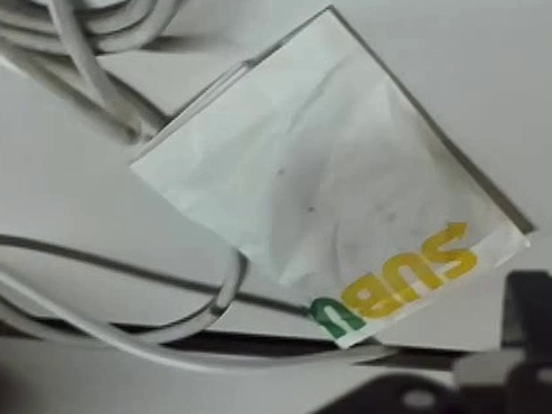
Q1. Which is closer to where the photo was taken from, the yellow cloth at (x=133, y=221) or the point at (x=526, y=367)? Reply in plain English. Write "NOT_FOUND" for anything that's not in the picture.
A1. NOT_FOUND

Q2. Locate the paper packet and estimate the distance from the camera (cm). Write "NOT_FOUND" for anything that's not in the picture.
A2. (x=337, y=176), 43.8cm

